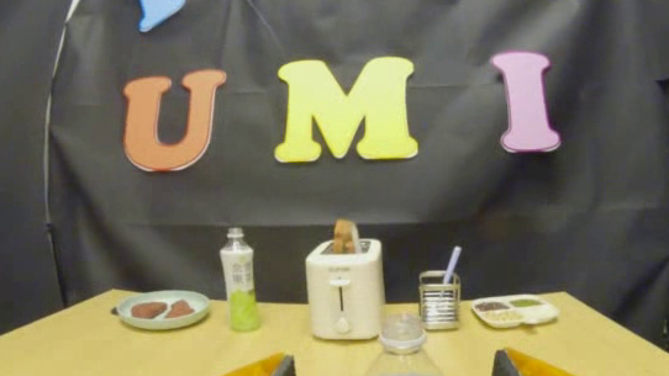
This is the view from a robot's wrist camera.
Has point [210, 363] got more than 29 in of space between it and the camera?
Nope.
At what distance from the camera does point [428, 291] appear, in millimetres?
685
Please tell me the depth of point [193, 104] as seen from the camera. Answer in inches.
39.3
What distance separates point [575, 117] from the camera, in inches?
35.1
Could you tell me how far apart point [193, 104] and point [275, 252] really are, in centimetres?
49.5
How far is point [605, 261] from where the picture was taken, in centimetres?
83.6
